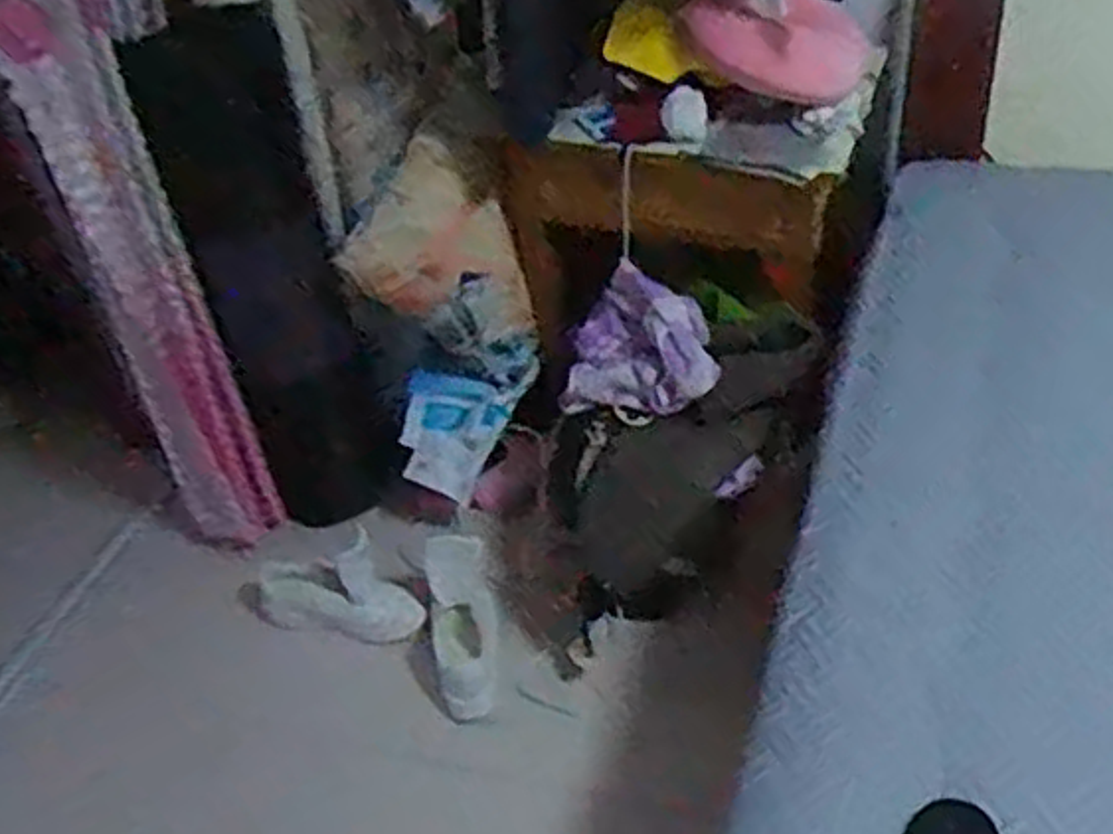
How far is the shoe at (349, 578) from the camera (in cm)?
183.5
